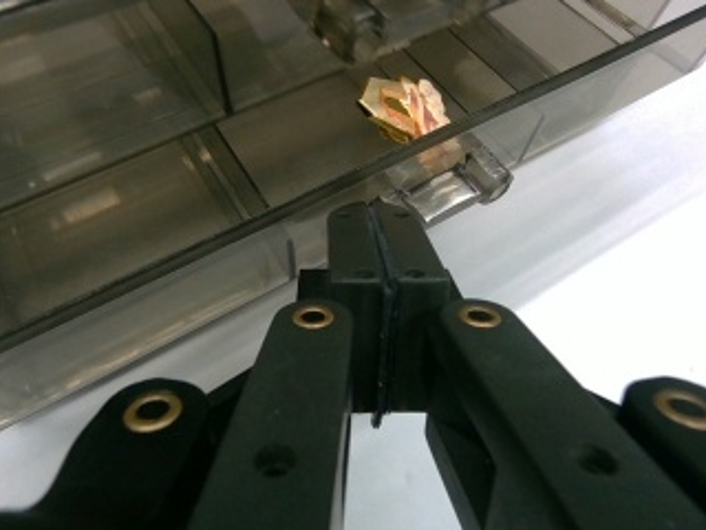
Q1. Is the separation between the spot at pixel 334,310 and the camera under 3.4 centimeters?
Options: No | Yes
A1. No

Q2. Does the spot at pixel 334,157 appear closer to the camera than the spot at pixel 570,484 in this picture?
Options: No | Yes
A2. No

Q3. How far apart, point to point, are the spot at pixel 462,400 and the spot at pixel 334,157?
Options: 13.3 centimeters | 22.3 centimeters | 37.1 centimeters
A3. 13.3 centimeters

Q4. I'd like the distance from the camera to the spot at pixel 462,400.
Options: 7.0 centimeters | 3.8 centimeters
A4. 7.0 centimeters

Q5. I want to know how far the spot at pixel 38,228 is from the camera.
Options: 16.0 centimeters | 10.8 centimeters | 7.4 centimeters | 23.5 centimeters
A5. 16.0 centimeters

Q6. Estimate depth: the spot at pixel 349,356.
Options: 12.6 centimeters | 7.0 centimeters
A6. 7.0 centimeters

